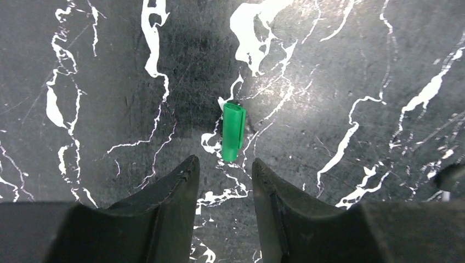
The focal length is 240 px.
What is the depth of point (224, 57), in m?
0.14
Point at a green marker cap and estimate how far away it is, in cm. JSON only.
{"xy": [233, 131], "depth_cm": 15.1}
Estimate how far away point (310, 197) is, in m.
0.08
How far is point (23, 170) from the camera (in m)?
0.17
